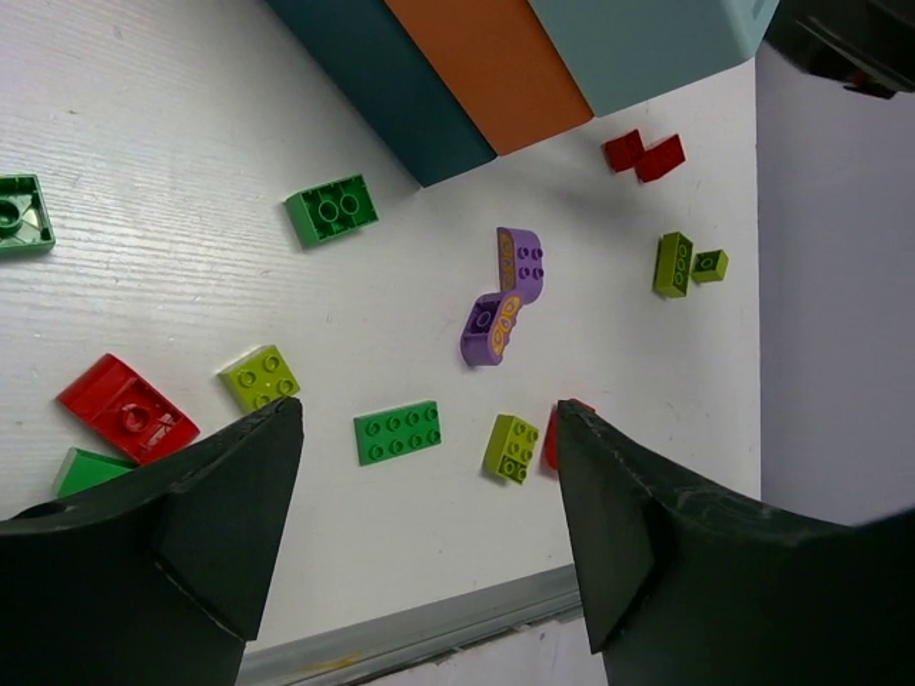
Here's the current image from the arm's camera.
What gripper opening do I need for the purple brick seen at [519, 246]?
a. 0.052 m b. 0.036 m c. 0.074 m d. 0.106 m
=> b
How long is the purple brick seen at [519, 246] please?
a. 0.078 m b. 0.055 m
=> b
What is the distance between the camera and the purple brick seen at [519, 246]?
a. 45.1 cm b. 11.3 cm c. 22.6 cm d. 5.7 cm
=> a
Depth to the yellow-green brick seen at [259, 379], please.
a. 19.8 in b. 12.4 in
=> b
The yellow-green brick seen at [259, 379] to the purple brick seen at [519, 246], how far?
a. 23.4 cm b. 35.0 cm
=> a
